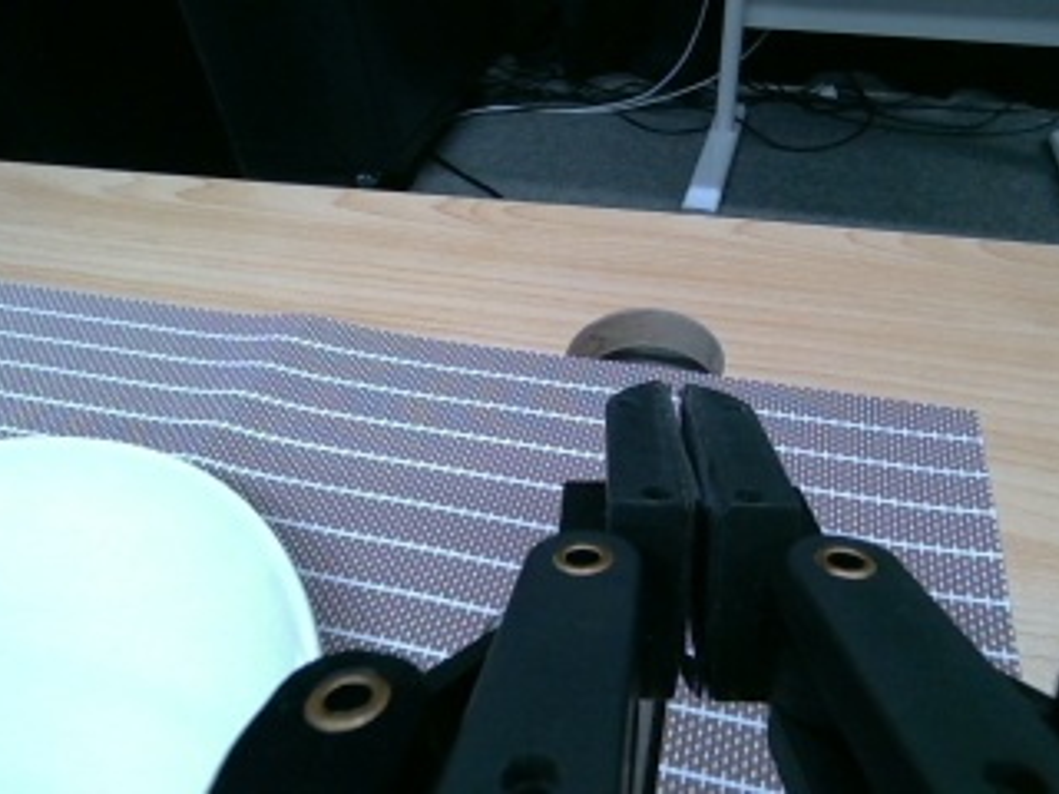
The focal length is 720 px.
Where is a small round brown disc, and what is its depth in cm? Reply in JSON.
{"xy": [646, 339], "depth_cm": 23.8}
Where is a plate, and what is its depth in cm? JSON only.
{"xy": [61, 597], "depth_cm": 17.4}
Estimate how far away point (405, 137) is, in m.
1.429
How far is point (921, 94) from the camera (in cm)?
170.9
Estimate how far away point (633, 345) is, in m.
0.236
